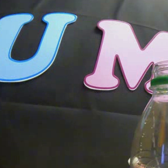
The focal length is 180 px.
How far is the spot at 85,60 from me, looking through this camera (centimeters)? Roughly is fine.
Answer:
Estimated at 59 cm.
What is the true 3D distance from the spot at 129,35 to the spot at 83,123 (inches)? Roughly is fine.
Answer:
My estimate is 15 in.
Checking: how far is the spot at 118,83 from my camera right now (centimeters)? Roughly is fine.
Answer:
It's 57 cm away.
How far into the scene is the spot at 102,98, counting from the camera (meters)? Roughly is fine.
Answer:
Close to 0.56 m.
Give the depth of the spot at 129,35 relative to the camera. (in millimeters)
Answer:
The depth is 628 mm.
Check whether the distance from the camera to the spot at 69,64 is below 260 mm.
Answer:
No
